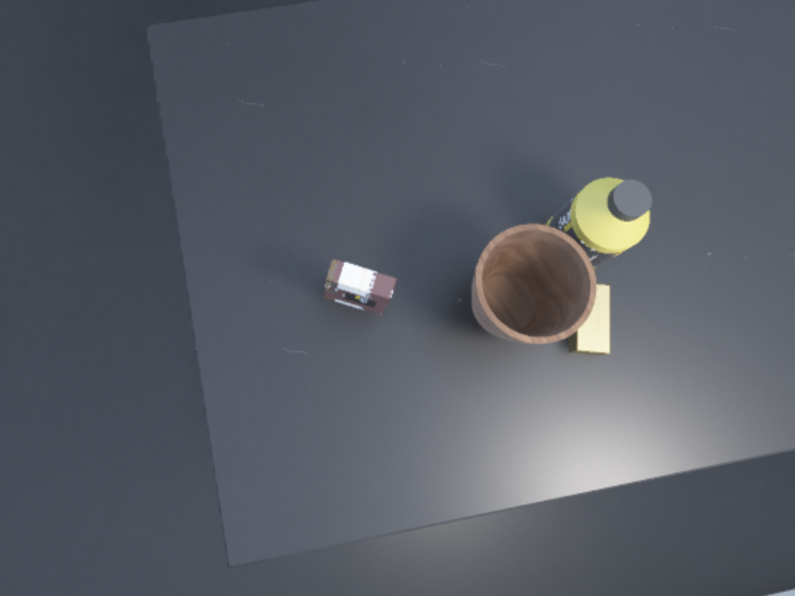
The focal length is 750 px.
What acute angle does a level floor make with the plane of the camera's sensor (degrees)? Approx. 13 degrees.
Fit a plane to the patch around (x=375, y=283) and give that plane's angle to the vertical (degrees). Approx. 89 degrees.
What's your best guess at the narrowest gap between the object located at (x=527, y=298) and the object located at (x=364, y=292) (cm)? Approx. 6cm.
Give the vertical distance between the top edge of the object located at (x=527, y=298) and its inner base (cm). Approx. 9cm.
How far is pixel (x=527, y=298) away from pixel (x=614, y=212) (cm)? Approx. 13cm.
